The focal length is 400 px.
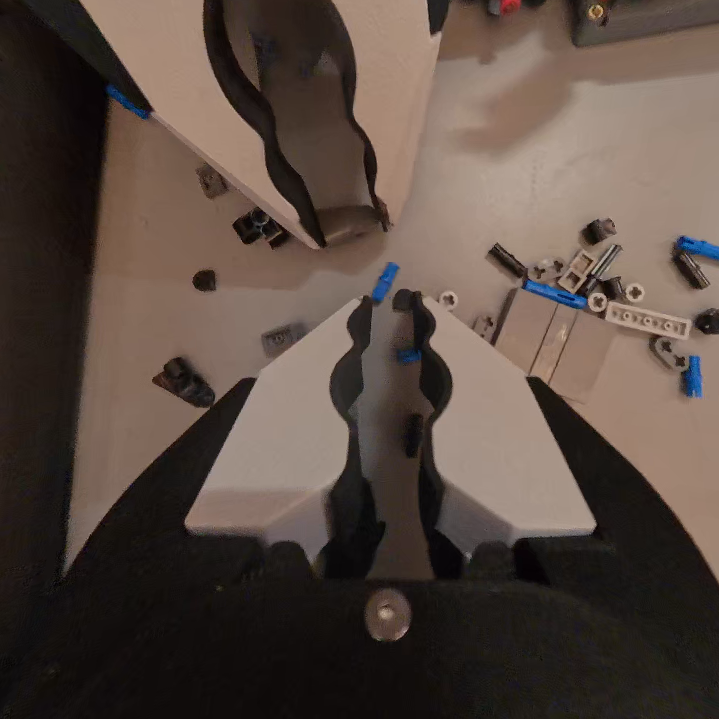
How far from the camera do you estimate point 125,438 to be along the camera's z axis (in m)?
0.169

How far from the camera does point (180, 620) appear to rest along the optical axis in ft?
0.173

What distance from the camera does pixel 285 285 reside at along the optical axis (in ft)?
0.528

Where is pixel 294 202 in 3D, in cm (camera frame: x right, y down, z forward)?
(-1.9, -4.9, 12.2)

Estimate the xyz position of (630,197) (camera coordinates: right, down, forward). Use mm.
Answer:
(108, -65, 146)

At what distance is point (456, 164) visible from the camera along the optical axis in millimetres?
152

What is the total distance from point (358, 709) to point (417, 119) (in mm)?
119

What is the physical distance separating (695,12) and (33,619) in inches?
13.05

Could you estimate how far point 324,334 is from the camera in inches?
4.31

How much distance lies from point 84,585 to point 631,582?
77 mm

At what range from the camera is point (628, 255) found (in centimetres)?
14.7

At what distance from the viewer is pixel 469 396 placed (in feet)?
0.288

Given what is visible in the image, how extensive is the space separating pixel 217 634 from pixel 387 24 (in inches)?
4.45

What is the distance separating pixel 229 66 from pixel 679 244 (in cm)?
16.4

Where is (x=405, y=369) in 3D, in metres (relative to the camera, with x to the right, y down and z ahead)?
(0.019, 0.003, 0.158)

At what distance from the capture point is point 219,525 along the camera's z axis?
0.220 ft

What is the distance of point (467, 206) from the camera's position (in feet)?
0.501

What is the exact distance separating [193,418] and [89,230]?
0.084 meters
